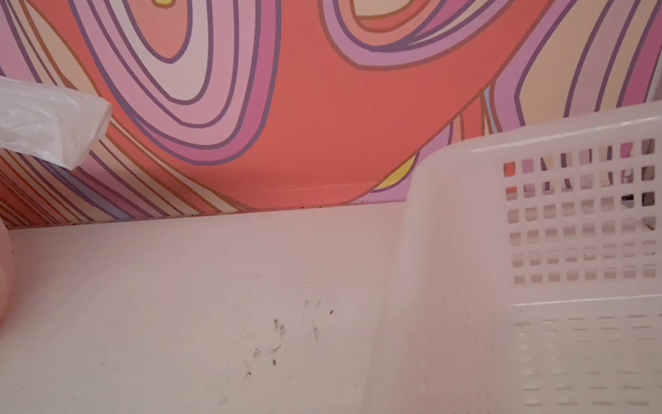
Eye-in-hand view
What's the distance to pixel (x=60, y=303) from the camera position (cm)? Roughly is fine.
35 cm
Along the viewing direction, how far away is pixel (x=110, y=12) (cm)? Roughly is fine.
42 cm
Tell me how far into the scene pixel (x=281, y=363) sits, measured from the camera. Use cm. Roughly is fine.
28 cm
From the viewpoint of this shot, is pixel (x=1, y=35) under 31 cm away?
No
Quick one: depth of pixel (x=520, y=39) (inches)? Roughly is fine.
16 in
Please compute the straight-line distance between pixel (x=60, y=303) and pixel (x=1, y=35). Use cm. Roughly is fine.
25 cm
